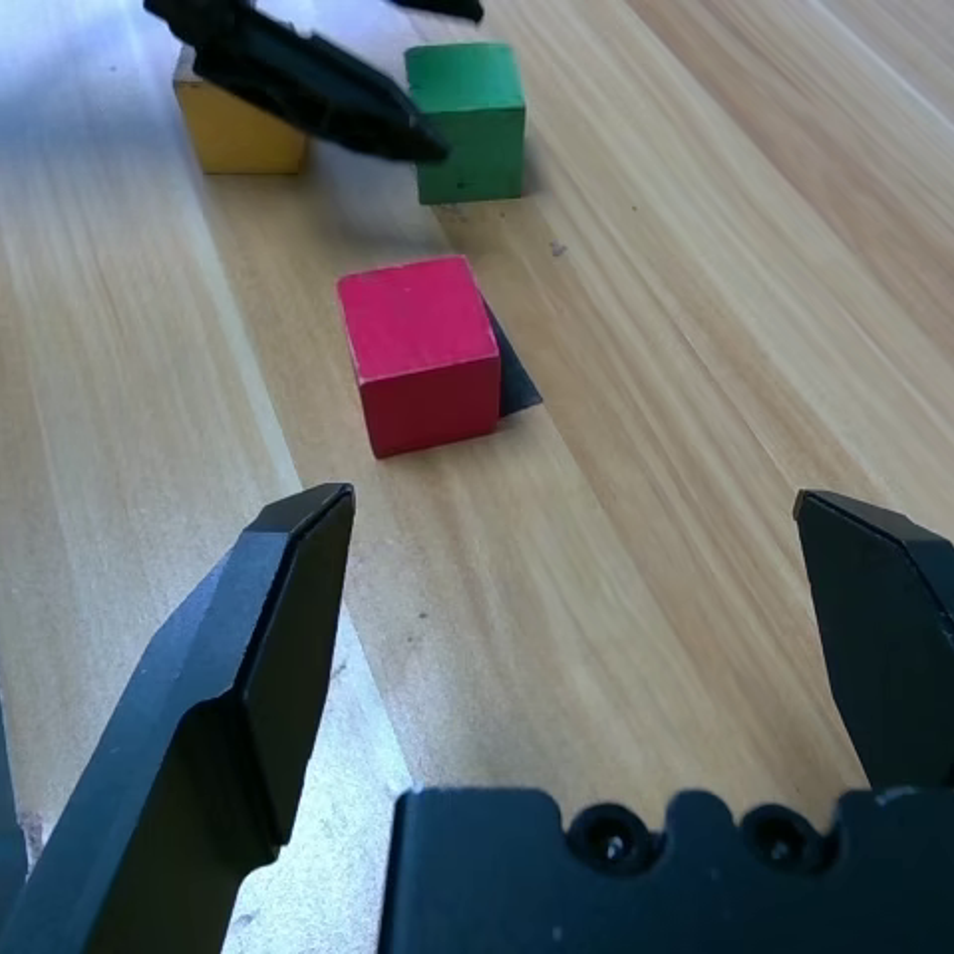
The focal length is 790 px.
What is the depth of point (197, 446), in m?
0.242
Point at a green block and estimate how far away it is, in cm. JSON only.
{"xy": [466, 84], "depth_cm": 27.4}
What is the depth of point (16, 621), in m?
0.211
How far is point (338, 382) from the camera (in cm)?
25.6
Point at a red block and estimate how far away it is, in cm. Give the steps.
Pixel: (416, 318)
Endpoints: (407, 267), (444, 442)
Size in pixels = √((444 − 407)² + (442 − 267)²) = 179 px
True size ≈ 5.3 cm
Depth = focal length × true size / size in pixels = 790 × 5.3 / 179 = 23.4 cm
